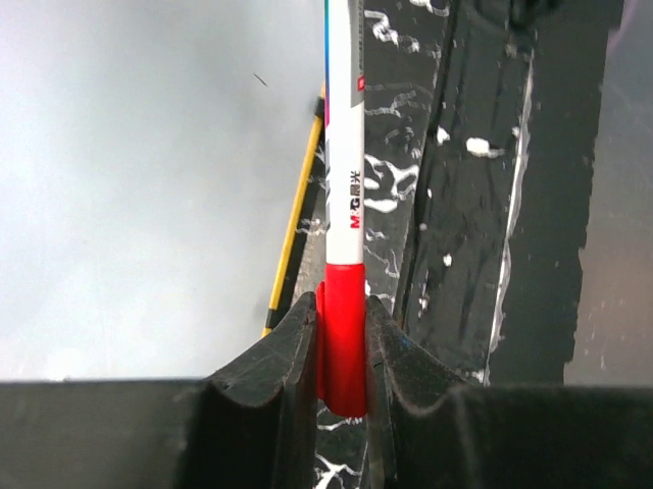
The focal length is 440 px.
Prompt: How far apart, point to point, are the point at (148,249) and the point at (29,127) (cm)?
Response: approximately 7.4 cm

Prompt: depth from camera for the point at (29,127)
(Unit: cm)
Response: approximately 19.3 cm

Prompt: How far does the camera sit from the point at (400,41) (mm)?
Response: approximately 349 mm

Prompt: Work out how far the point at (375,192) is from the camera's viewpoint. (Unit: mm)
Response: approximately 328 mm

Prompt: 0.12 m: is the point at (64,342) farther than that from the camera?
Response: yes

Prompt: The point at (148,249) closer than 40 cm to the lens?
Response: yes

